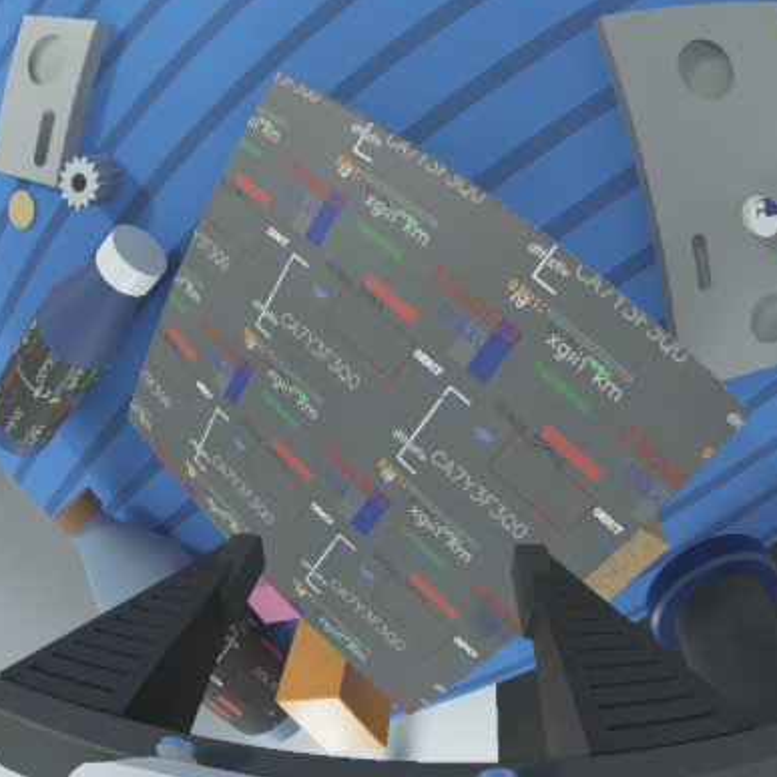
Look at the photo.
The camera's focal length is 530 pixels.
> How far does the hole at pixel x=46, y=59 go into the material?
around 0.004 m
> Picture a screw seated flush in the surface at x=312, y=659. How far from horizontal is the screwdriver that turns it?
around 0°
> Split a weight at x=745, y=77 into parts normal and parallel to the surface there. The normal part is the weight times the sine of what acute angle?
around 90°
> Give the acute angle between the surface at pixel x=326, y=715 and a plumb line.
around 90°
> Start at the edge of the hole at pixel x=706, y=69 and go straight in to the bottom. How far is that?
around 0.007 m
